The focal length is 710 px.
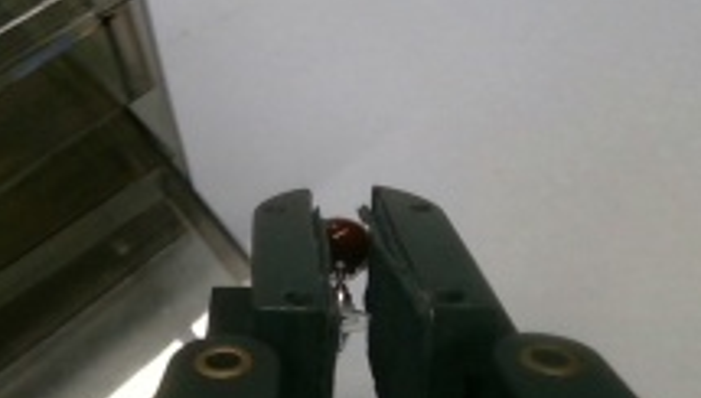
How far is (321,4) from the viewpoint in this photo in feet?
0.92

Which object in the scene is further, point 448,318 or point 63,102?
point 63,102

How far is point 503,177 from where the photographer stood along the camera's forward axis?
0.25 metres

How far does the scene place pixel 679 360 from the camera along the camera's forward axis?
221mm

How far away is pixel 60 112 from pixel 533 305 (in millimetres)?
151

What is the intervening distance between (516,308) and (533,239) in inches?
0.97

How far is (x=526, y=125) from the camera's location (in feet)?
0.85

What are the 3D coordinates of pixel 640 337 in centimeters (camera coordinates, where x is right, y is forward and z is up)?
(8.6, 22.4, -4.2)

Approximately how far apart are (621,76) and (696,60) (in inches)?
1.18

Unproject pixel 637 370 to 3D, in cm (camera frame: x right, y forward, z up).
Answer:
(8.4, 21.9, -5.1)

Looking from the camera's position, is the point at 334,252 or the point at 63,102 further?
the point at 63,102

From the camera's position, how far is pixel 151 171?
0.769ft

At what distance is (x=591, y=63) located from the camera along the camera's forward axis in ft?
0.90

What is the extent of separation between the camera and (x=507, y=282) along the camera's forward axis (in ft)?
0.75

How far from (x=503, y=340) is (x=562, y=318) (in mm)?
158

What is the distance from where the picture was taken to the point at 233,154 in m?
0.24

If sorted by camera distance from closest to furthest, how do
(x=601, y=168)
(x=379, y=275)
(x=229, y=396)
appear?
(x=229, y=396) → (x=379, y=275) → (x=601, y=168)

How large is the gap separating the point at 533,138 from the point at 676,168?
0.05 metres

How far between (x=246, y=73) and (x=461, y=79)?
7.9cm

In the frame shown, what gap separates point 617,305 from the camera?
0.749ft

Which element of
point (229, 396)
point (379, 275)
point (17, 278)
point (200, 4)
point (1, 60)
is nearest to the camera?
point (229, 396)

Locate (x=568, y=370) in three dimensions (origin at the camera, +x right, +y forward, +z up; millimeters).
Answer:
(21, 72, -17)

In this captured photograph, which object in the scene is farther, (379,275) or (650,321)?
(650,321)
